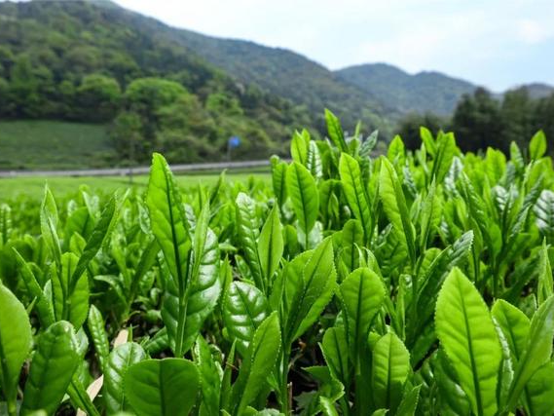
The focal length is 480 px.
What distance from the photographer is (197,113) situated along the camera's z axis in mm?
69046

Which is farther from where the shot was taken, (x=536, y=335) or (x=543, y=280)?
(x=543, y=280)

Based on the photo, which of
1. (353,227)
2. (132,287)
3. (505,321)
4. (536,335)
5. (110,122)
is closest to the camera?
(536,335)

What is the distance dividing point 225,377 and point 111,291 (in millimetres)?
576

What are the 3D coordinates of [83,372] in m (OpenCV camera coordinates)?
(-0.29, 0.25, 0.72)

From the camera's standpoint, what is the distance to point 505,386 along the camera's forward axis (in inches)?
19.9

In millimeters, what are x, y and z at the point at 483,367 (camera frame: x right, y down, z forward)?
(206, 160, 477)

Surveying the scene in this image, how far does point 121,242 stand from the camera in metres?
1.30

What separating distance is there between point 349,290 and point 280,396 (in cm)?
17

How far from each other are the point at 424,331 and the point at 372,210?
314mm

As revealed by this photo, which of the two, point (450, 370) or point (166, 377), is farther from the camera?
point (450, 370)

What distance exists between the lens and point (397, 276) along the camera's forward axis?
984 millimetres

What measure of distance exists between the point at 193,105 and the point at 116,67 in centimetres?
1653

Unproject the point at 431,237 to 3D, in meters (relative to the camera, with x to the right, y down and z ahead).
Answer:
(0.35, 0.07, 1.07)

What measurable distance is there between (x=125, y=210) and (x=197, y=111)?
70.2 metres

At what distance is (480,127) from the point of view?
46.8m

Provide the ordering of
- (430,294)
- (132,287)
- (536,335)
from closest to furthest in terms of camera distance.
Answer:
1. (536,335)
2. (430,294)
3. (132,287)

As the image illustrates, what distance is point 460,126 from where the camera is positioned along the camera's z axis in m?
47.4

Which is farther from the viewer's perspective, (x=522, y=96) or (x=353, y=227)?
(x=522, y=96)

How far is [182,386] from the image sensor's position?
1.47ft

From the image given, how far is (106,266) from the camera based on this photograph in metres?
1.08

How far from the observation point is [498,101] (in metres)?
49.4

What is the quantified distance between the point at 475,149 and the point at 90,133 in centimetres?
4964
